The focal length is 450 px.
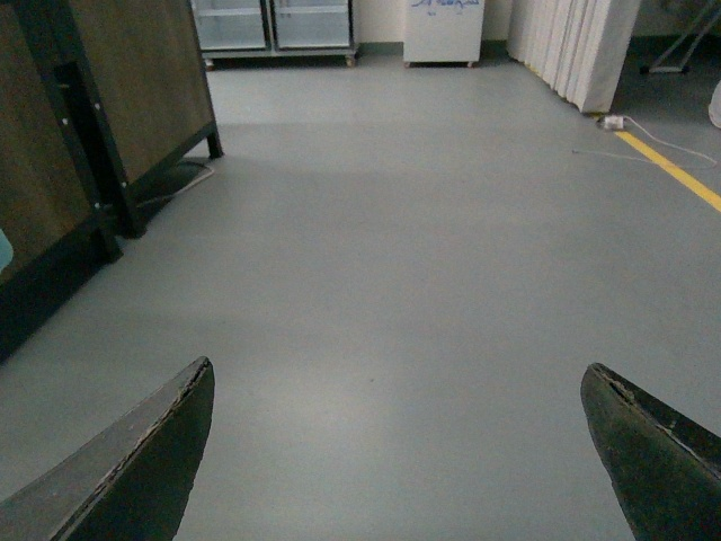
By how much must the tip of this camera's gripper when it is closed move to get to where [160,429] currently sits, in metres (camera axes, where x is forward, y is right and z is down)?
(-0.025, -0.042, 0.004)

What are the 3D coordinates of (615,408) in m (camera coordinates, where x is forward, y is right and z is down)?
(0.087, 0.050, 0.026)

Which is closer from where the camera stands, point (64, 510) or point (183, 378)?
point (64, 510)

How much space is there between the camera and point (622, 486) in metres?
0.086

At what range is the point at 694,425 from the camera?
77 millimetres

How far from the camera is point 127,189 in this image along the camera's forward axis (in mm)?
1201

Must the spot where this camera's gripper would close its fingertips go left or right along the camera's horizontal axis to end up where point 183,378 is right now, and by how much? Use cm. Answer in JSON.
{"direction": "left", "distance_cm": 4.3}

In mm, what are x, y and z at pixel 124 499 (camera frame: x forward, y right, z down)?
(68, -36, 34)

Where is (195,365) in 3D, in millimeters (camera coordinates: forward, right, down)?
(92, -34, 18)

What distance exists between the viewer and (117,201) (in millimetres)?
1192

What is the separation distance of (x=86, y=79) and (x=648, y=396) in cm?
126.5

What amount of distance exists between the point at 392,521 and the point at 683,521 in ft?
1.999

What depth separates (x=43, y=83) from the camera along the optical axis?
3.082 feet

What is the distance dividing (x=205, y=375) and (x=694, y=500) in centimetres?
8.9

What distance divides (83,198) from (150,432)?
1199 mm

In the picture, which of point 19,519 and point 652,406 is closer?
point 19,519

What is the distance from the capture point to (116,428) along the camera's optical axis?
0.243ft

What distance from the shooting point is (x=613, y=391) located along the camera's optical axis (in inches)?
3.48

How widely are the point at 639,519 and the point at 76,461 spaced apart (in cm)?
9.7

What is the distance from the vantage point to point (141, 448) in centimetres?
7.1

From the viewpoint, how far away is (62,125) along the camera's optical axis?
0.995m

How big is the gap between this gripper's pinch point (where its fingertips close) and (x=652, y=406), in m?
0.049

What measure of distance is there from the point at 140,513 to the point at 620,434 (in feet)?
0.286
